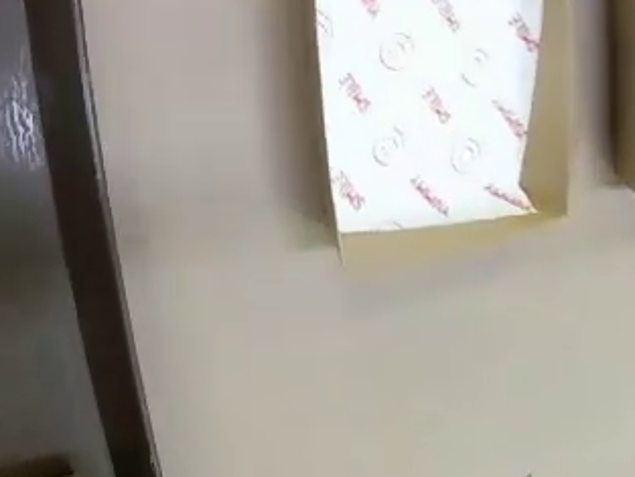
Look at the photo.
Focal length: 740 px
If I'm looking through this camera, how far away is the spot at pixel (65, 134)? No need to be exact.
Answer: around 26 cm
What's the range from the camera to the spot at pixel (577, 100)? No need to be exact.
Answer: around 38 cm
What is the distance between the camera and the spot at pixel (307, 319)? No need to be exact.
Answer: around 34 cm
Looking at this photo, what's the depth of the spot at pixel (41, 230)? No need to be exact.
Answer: around 28 cm
